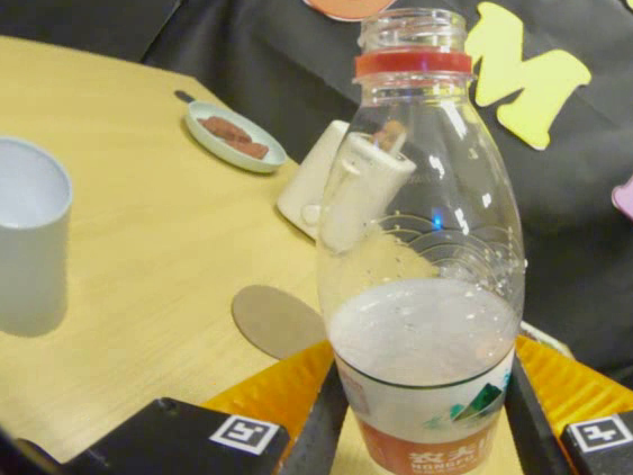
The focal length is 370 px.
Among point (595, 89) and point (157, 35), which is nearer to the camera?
point (595, 89)

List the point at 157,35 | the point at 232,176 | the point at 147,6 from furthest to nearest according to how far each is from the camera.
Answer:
the point at 157,35 > the point at 147,6 > the point at 232,176

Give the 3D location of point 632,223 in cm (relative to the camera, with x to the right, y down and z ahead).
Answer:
(72.7, -1.3, 63.1)

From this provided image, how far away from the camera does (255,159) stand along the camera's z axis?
1.929ft

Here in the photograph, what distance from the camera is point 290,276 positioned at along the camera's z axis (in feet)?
1.389

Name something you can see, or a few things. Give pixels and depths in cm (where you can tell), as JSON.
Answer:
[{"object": "white pitcher-like vessel", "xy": [329, 190]}, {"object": "round brown coaster", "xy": [277, 321], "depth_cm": 34.8}, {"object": "wooden table", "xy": [145, 223], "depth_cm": 37.0}, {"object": "clear plastic bottle", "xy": [423, 256]}, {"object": "small pale-green dish", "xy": [234, 136]}, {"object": "white mug", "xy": [9, 234]}]

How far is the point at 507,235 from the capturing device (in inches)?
3.45

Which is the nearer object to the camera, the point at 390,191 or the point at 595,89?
the point at 390,191

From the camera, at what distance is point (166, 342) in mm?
268

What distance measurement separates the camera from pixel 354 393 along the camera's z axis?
0.371 feet

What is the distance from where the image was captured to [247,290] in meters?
0.370

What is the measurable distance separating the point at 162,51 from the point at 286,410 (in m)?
1.142

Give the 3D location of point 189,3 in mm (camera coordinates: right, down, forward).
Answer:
(-453, -752, 851)

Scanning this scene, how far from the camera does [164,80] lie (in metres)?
0.761

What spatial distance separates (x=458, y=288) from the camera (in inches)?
3.47

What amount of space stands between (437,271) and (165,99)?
0.761 metres

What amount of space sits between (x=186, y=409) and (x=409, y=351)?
0.067 meters

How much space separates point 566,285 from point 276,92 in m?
0.863
